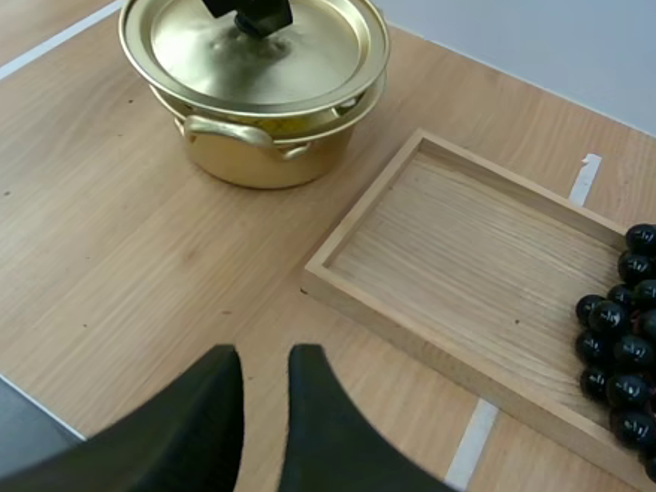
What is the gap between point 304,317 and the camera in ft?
1.19

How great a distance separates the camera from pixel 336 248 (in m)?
0.37

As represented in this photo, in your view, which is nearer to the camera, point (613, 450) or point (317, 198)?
point (613, 450)

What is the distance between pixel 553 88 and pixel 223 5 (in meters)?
0.36

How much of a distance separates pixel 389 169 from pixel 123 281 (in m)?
0.19

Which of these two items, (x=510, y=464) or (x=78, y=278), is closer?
(x=510, y=464)

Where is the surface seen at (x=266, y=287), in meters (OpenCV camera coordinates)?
(-0.039, 0.026, 0.373)

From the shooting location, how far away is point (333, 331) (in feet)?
1.18

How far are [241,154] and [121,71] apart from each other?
186mm

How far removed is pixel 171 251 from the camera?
15.06 inches

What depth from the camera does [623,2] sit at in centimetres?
43.8

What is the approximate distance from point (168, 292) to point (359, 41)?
20.7 centimetres

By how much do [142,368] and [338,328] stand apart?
11.6 centimetres

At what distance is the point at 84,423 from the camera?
313 millimetres

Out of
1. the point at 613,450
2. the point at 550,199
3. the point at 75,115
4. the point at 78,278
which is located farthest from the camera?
the point at 75,115

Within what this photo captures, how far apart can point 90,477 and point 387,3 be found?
0.56 m

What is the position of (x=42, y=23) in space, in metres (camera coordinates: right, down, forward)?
(-0.258, -0.201, 0.513)

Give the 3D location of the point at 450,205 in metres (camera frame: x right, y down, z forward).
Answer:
(0.088, -0.029, 0.418)

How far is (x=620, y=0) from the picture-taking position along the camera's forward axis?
439mm

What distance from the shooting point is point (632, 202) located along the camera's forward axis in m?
0.45

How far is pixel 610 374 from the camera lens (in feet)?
1.07

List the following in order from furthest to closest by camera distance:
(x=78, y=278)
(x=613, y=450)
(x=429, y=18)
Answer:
(x=429, y=18)
(x=78, y=278)
(x=613, y=450)

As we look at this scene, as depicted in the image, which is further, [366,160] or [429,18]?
[429,18]
